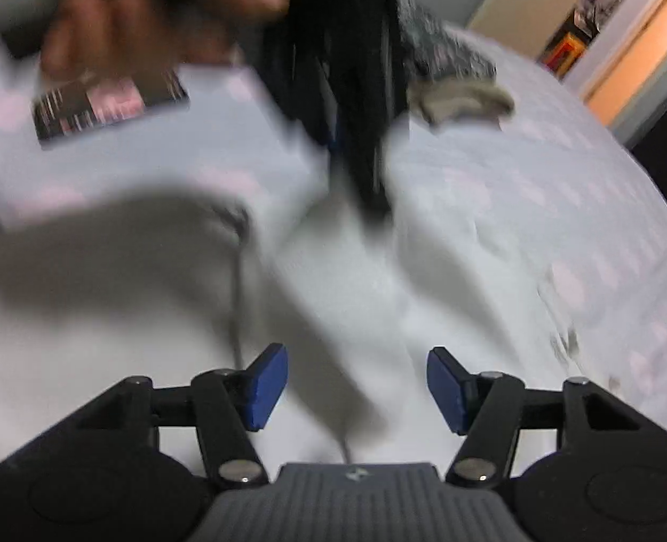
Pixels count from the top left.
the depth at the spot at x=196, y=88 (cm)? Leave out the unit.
38

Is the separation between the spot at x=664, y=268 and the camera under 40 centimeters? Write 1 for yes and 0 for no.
0

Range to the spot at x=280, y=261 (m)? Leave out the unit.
0.26

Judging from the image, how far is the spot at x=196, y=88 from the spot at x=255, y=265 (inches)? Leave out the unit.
10

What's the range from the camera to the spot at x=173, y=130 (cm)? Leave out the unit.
34

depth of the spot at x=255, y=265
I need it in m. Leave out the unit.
0.26

